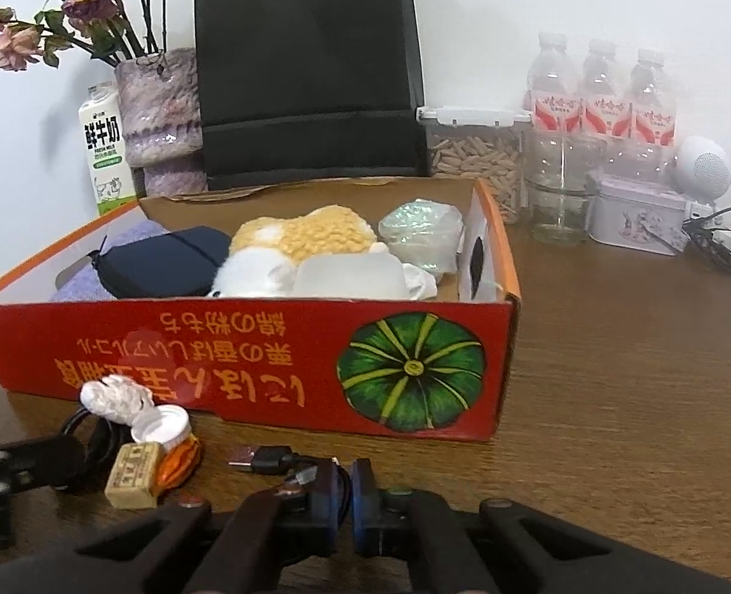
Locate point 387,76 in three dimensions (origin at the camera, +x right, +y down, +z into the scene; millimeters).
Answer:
(25, -230, 435)

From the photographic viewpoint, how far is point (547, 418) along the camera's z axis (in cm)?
20.6

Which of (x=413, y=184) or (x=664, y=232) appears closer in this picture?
(x=413, y=184)

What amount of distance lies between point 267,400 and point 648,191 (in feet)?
1.41

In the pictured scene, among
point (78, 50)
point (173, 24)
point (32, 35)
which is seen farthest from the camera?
point (78, 50)

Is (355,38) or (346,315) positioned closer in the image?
(346,315)

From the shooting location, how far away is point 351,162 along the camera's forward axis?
48.7cm

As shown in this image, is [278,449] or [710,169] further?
[710,169]

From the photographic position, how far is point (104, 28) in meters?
0.44

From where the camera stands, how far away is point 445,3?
480 mm

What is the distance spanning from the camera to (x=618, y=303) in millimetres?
311

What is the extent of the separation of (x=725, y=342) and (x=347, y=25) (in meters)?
0.45

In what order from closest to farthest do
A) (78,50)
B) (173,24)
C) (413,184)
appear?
(413,184)
(173,24)
(78,50)

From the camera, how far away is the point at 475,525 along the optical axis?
80mm

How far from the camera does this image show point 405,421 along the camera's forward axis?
0.19m

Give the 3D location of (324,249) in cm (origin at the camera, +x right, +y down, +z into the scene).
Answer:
(-2.7, -3.2, 29.9)

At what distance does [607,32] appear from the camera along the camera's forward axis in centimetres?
43.8

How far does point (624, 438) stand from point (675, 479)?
0.03m

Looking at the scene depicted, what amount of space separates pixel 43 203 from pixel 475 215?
87.9cm

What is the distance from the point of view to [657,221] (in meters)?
0.40

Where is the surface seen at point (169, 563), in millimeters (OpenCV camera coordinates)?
(-32, 43, 60)

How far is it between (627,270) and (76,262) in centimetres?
48.2

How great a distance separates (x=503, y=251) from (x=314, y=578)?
160 millimetres
